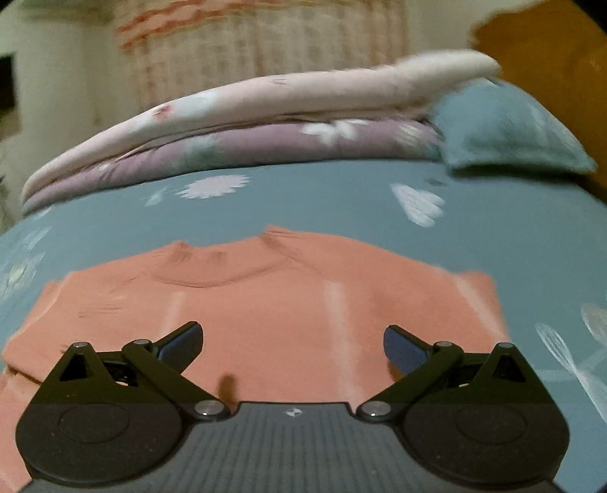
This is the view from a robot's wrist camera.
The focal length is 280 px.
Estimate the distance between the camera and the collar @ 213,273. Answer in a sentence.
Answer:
From the viewpoint of this photo, the collar @ 213,273 is 27.3 centimetres away.
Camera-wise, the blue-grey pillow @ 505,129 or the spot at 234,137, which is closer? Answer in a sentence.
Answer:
Of the blue-grey pillow @ 505,129 and the spot at 234,137, nearest the camera position is the blue-grey pillow @ 505,129.
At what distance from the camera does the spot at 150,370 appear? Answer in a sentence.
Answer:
Along the camera's viewing axis, the spot at 150,370 is 6.9 centimetres out.
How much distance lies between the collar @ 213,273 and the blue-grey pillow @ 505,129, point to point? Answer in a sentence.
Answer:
The estimated distance from the blue-grey pillow @ 505,129 to the collar @ 213,273 is 57.6 centimetres.
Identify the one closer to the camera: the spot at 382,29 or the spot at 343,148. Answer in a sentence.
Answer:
Out of the spot at 382,29 and the spot at 343,148, closest to the camera is the spot at 343,148.
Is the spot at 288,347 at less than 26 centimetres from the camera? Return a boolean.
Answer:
True
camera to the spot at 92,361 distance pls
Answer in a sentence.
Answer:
Judging by eye, the spot at 92,361 is 6.4 centimetres from the camera.
